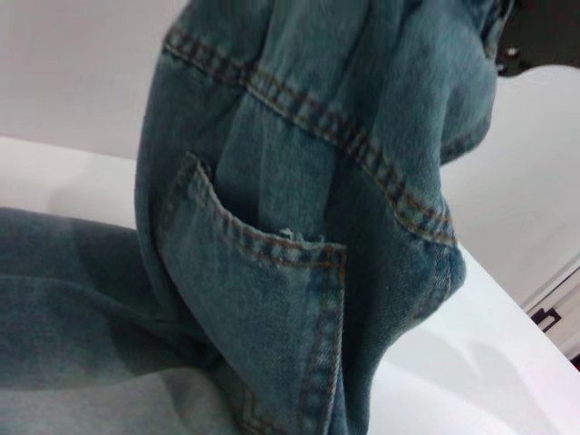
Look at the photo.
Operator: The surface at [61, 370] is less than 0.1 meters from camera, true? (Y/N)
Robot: N
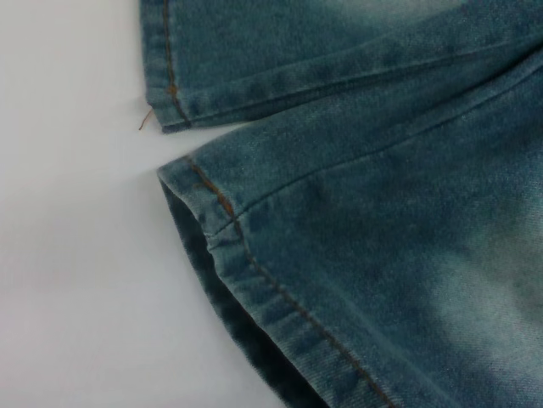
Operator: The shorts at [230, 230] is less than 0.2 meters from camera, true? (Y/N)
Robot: N
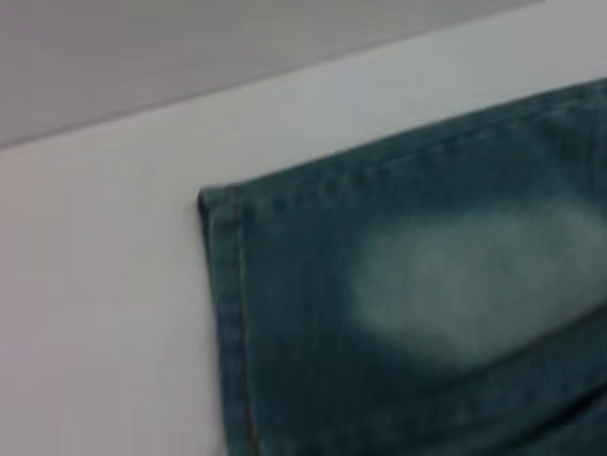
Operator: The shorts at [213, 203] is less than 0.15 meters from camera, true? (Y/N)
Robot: N
